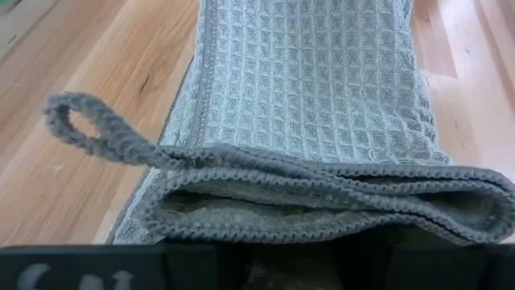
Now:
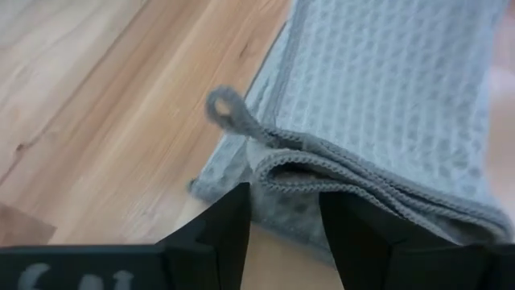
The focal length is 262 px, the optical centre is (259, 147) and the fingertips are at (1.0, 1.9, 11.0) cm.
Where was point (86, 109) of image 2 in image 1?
out of view
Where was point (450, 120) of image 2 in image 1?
[395, 113]
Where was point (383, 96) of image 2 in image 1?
[319, 104]
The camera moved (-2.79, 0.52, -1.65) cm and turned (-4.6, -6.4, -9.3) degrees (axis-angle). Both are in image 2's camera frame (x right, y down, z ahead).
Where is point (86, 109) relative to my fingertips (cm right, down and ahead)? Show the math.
Match in image 1: out of view, so can't triangulate
Depth ≈ 12.7 cm
Right of the camera = (x - centre x) · depth / focal length = (86 - 259) · 12.7 / 262 = -8.4 cm
Down from the camera = (y - centre y) · depth / focal length = (109 - 147) · 12.7 / 262 = -1.8 cm
Offset = (right, down, depth) - fingertips = (-8.4, -1.8, 12.7) - (1.0, 1.9, 11.0) = (-9.4, -3.7, 1.7) cm
If I closed now, would that point be between the fingertips? no
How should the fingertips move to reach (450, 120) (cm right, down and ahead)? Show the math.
Match in image 1: (395, 113)
Lens distortion: small
Without the rotation = (395, 113) rotated by (4.6, 6.4, 9.3) degrees = (442, 115)
Shift in x = 442 - 450 = -8 px, too small to triangulate
Depth ≈ 14.6 cm
Right of the camera ≈ 10.8 cm
Down from the camera ≈ -1.5 cm
Offset = (right, down, depth) - fingertips = (10.8, -1.5, 14.6) - (1.0, 1.9, 11.0) = (9.8, -3.4, 3.6) cm
If I closed now, would that point be between the fingertips? no
